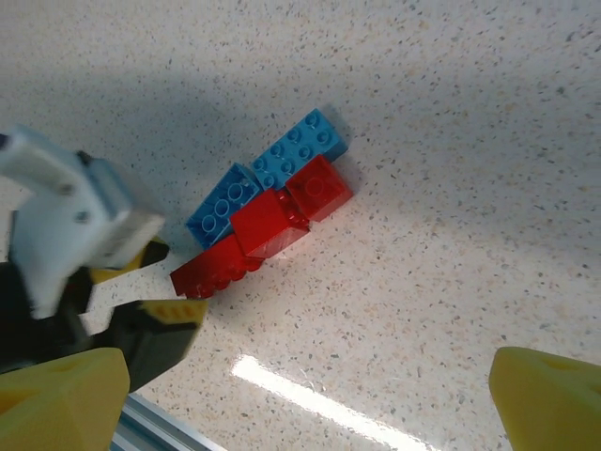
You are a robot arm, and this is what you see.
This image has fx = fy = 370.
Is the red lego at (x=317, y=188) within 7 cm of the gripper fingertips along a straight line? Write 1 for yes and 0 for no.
0
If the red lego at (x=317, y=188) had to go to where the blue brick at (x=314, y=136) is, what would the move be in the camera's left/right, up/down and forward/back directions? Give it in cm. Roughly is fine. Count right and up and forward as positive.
[+0, +4, +1]
